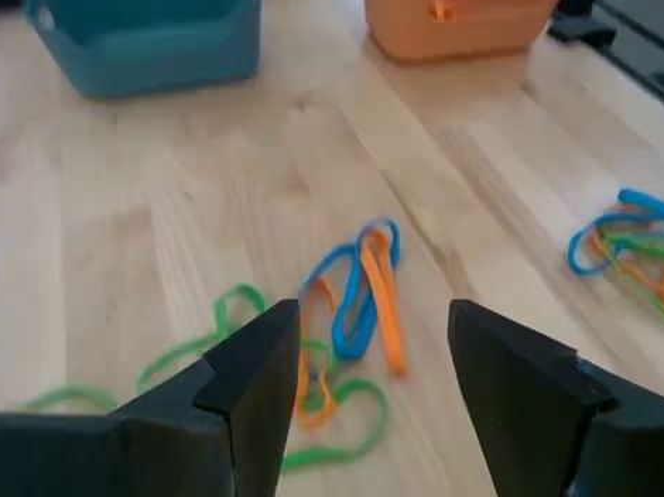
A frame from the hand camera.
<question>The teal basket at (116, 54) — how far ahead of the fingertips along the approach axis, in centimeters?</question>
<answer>23.0 centimeters</answer>
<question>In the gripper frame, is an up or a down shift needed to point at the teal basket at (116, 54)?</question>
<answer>up</answer>
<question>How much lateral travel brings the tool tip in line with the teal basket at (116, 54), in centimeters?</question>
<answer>left: 15.7 centimeters</answer>
